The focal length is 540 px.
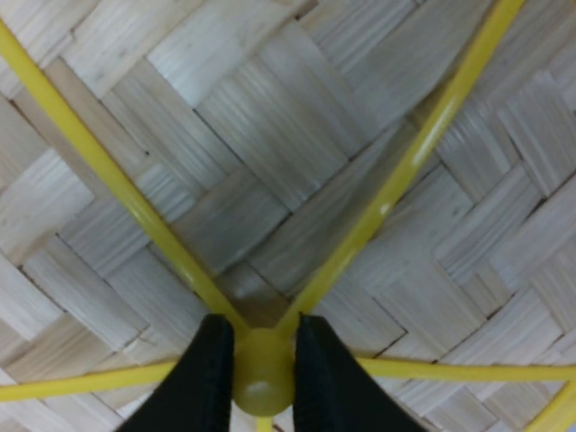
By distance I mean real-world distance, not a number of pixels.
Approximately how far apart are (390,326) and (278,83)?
0.204 ft

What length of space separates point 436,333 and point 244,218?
0.178 feet

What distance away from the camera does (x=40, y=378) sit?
12.5 cm

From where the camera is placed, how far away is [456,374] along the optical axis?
13.6 cm

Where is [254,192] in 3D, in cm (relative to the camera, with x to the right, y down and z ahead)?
(-0.7, -0.5, 11.5)

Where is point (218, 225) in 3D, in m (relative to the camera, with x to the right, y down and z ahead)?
(-0.015, 0.002, 0.117)

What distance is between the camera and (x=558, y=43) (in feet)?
0.38

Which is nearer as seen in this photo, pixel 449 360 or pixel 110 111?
pixel 110 111

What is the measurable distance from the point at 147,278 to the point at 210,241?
1.7 cm

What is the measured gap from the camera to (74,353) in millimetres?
124

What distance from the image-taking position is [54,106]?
10.5cm

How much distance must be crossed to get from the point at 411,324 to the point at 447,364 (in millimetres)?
15

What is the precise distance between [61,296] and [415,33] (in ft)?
0.31

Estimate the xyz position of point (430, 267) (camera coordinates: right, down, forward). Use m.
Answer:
(0.032, 0.012, 0.126)

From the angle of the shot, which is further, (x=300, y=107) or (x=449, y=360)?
(x=449, y=360)

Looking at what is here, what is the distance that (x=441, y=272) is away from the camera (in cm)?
12.7

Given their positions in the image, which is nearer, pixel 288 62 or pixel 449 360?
pixel 288 62

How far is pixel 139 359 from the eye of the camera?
0.412 ft

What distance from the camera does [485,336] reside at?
5.26 inches

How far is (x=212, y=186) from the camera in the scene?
114mm

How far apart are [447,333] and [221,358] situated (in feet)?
0.20
